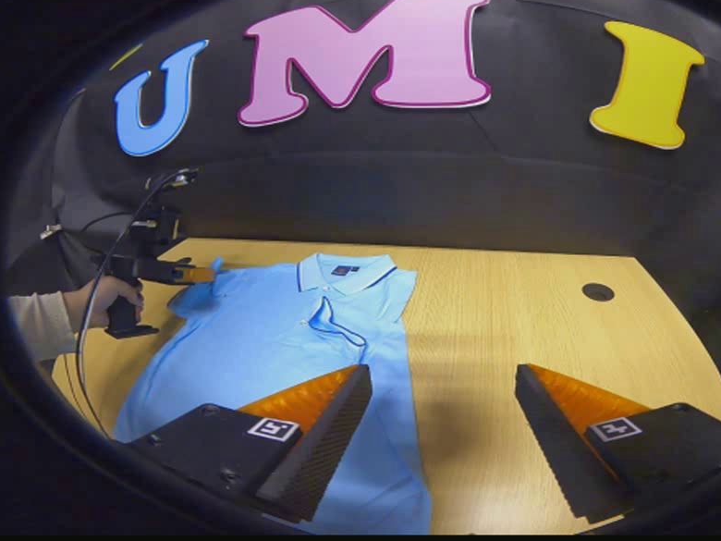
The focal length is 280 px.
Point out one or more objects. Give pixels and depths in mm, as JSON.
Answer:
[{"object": "desk", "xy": [516, 321], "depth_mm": 338}]

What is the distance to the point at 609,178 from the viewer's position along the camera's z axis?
0.921ft

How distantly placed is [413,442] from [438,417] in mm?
43

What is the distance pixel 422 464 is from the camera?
199mm

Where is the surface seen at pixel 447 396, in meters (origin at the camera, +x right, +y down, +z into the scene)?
(0.086, 0.157, 0.266)

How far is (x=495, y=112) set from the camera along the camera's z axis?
27.8cm

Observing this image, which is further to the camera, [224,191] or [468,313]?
[224,191]

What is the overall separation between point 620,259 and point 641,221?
0.390ft

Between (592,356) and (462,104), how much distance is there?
1.363 ft

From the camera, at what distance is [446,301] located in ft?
1.33

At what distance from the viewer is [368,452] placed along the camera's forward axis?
22.1 cm

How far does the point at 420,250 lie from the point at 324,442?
19.54 inches

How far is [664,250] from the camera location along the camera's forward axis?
0.30m

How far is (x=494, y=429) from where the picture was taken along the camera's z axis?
0.21 metres

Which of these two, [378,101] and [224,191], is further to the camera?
[224,191]

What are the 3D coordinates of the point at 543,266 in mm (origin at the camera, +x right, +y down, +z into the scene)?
(328, -8, 432)

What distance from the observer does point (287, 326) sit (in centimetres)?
40.7
